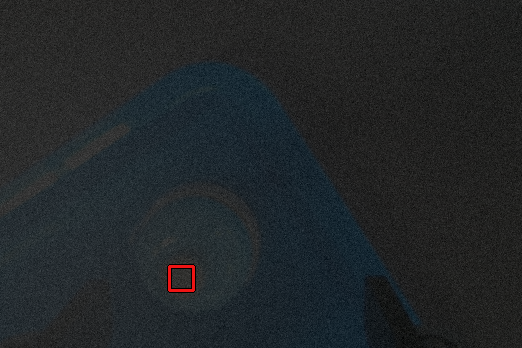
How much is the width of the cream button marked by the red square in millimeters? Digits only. 19
